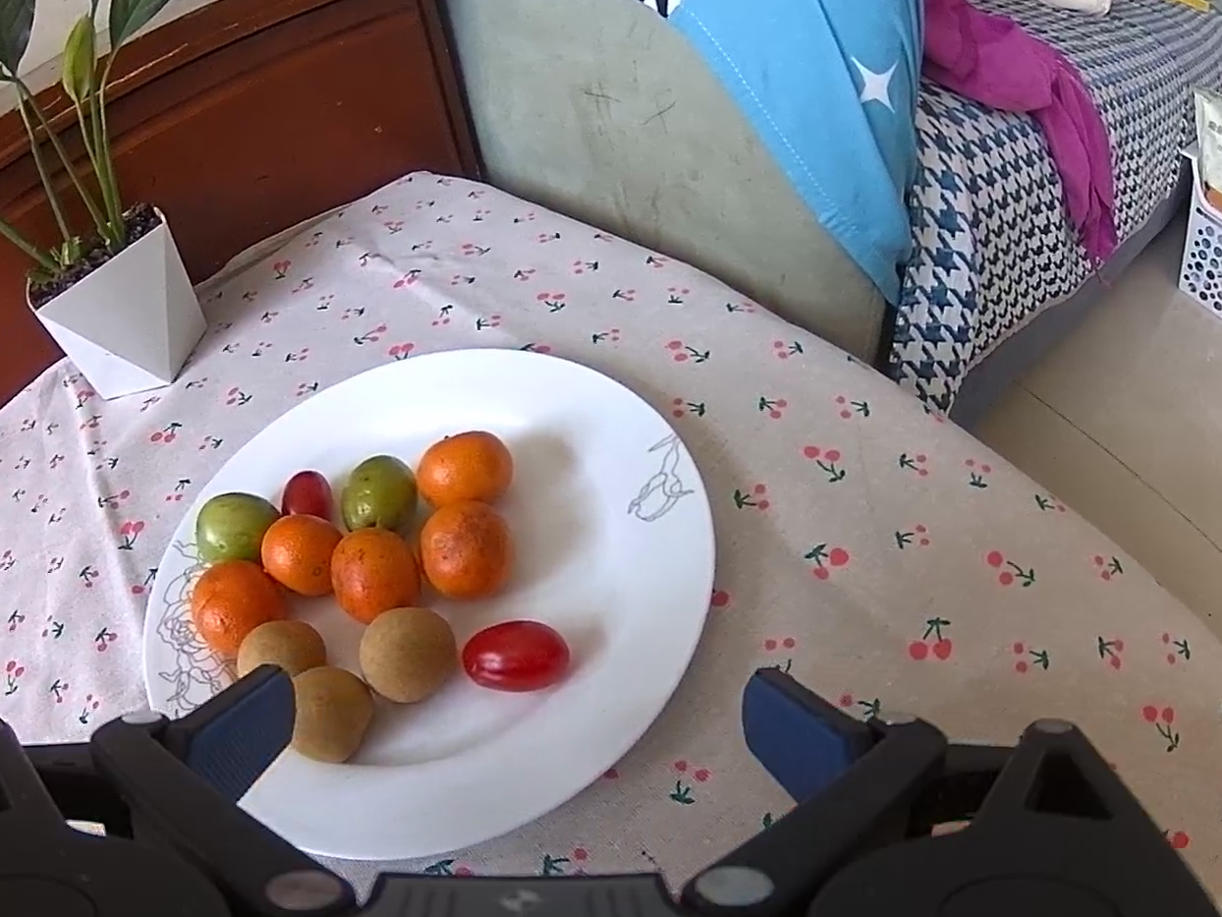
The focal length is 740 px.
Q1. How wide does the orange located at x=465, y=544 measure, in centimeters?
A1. Around 2.8 cm.

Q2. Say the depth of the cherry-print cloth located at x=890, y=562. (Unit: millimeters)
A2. Around 217 mm.

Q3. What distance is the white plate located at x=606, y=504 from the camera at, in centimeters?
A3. Around 24.6 cm.

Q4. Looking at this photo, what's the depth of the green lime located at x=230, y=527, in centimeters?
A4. Around 24.5 cm.

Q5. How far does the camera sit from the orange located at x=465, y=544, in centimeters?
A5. Around 22.0 cm.

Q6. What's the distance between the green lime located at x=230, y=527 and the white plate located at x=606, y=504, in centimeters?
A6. Around 13.1 cm.

